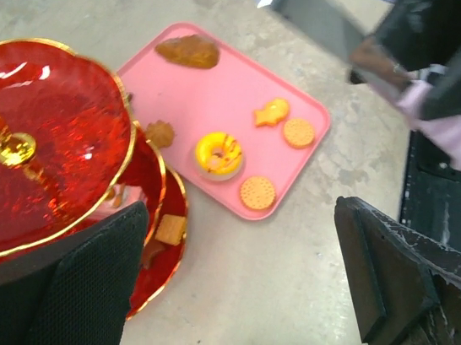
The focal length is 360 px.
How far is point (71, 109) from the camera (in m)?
0.261
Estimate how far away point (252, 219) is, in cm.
47.9
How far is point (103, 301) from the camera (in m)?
0.104
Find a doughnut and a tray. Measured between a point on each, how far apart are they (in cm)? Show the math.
Doughnut: at (217, 153), depth ≈ 50.1 cm
Tray: at (204, 100), depth ≈ 54.7 cm
Difference across the image ≈ 8.2 cm
Depth difference = 54.7 − 50.1 = 4.6 cm
Total distance = √(difference across the image² + depth difference²) = √(8.2² + 4.6²) = 9.4 cm
